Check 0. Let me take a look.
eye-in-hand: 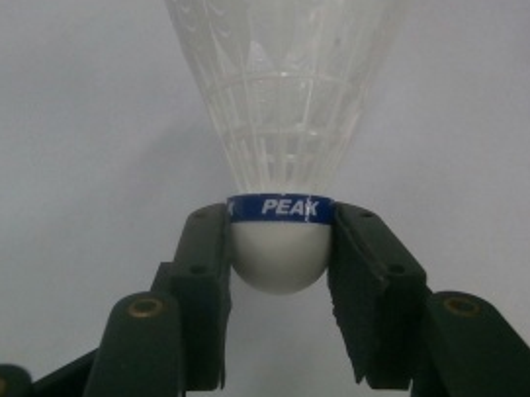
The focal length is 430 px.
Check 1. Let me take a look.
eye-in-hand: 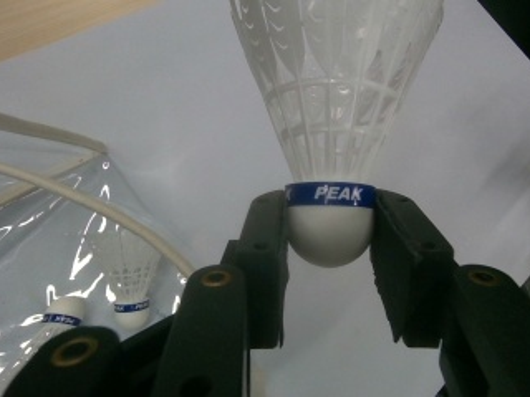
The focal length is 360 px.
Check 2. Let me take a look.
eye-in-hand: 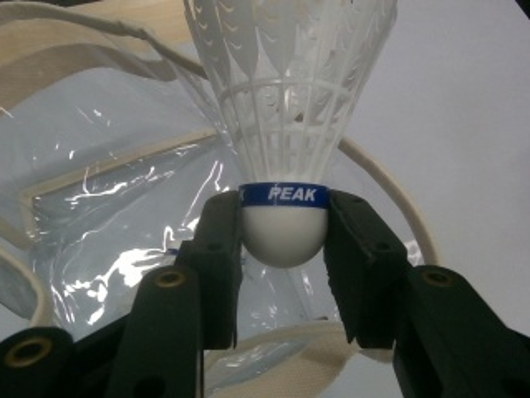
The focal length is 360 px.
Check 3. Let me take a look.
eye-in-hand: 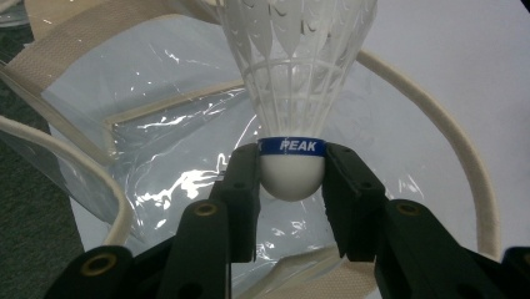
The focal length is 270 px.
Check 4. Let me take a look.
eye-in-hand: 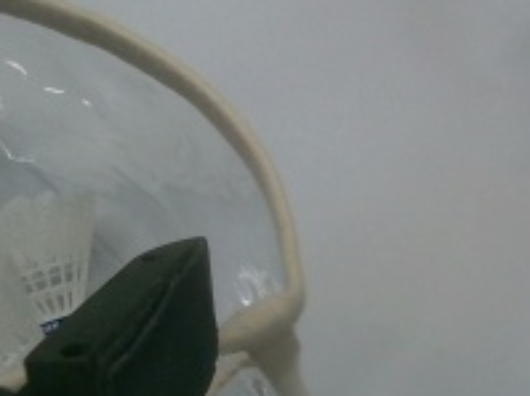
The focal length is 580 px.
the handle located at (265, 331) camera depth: 11.1 centimeters
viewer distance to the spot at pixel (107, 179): 35.7 centimeters
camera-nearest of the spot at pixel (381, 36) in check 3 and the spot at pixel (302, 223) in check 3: The spot at pixel (302, 223) in check 3
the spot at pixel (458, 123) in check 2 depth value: 47.8 centimeters
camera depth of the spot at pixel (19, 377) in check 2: 5.0 centimeters
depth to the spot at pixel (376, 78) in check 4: 43.0 centimeters
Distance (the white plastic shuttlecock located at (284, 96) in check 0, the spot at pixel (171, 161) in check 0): 8.6 centimeters
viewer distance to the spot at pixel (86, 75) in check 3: 31.2 centimeters
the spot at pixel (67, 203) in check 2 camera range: 32.6 centimeters
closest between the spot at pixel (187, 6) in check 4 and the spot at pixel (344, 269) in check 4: The spot at pixel (344, 269) in check 4
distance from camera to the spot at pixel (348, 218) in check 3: 7.9 centimeters
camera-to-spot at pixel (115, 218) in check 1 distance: 12.8 centimeters
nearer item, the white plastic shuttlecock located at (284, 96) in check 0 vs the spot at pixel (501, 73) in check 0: The white plastic shuttlecock located at (284, 96) in check 0
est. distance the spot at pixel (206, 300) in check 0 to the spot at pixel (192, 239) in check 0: 1.5 centimeters
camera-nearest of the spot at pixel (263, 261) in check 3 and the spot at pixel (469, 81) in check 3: The spot at pixel (263, 261) in check 3
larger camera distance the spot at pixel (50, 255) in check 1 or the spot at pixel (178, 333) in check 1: The spot at pixel (50, 255) in check 1
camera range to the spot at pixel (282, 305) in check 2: 34.9 centimeters
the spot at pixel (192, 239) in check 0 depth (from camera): 8.4 centimeters
